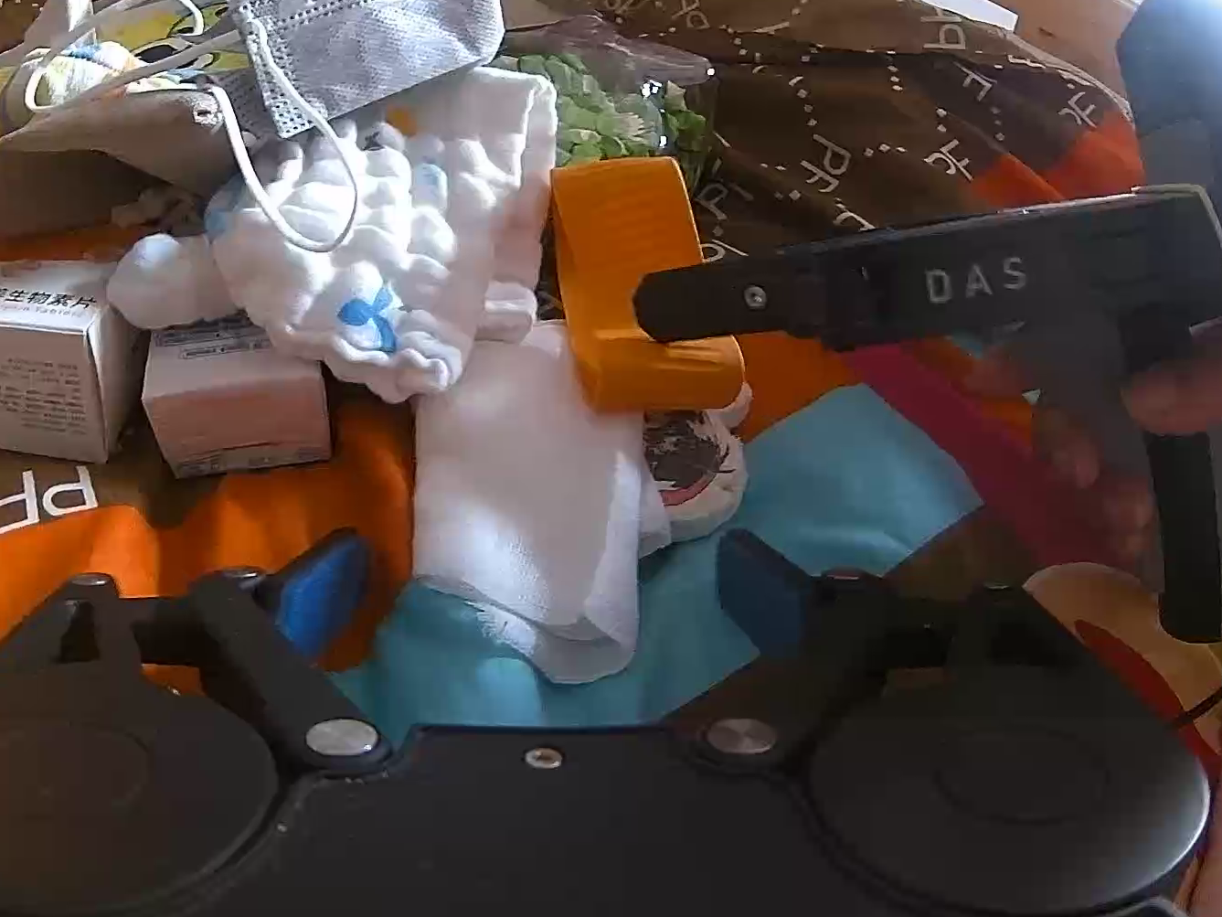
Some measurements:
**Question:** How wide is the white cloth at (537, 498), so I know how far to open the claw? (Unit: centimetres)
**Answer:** 6.2 cm

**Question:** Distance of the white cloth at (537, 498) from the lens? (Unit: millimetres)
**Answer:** 165 mm

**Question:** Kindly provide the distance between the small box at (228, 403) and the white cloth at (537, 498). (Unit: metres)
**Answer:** 0.088 m

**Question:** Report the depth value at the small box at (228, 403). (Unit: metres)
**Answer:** 0.173 m

